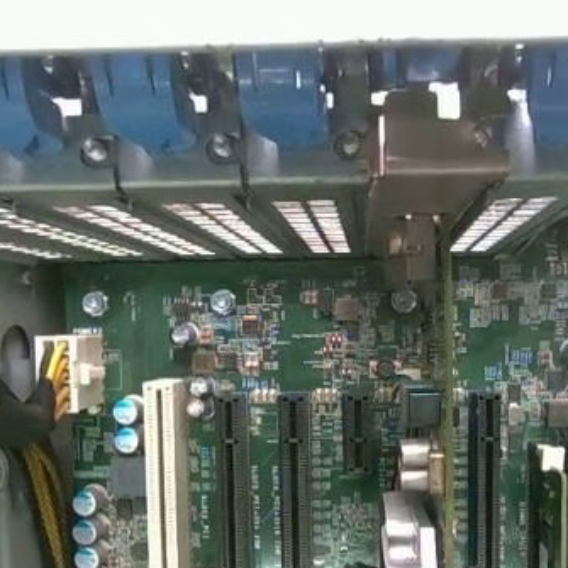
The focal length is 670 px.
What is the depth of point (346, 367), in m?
0.218
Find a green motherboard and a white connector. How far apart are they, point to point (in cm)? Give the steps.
Green motherboard: pixel (297, 368), depth ≈ 21.8 cm
White connector: pixel (85, 348), depth ≈ 20.3 cm
Offset in the image plane ≈ 6.3 cm
Depth offset = 21.8 − 20.3 = 1.5 cm
Straight-line distance = √(offset in the image plane² + depth offset²) = √(6.3² + 1.5²) = 6.5 cm
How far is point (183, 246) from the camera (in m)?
0.183
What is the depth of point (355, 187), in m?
0.112
